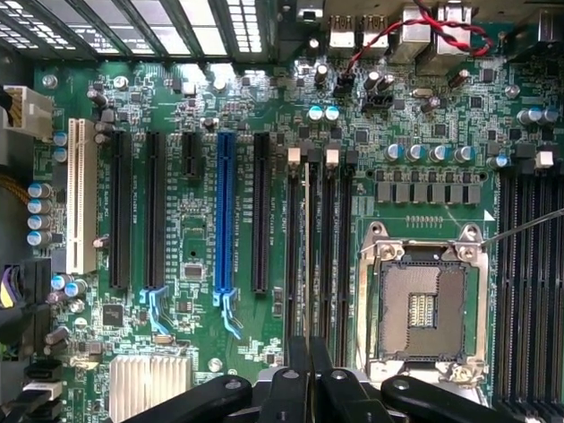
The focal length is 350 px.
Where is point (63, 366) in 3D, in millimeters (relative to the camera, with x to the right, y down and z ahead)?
(-131, 93, 207)

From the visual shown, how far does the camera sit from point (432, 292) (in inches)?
8.08

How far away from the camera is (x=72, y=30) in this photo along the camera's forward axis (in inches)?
6.87

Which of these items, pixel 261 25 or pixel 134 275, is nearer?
pixel 261 25

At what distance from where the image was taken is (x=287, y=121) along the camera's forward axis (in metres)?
0.207

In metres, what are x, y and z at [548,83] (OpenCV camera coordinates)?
(0.156, -0.075, 0.207)

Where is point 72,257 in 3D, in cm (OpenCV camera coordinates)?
(-11.6, 2.5, 19.2)

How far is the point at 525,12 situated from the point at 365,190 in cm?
12.1

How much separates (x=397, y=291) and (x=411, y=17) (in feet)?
0.484

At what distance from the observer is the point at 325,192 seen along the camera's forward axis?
20.4 cm

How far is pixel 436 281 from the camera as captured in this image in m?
0.206

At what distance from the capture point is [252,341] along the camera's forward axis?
0.679ft

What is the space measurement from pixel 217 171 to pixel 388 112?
0.346 ft

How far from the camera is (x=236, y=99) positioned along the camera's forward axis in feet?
0.680

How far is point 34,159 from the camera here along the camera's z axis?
20.6 centimetres

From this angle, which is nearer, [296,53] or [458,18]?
[458,18]

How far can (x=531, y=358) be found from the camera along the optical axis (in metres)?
0.207

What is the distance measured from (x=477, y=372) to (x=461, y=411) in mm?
150

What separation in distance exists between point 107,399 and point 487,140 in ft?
0.896

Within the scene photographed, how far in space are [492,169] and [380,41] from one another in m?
0.099
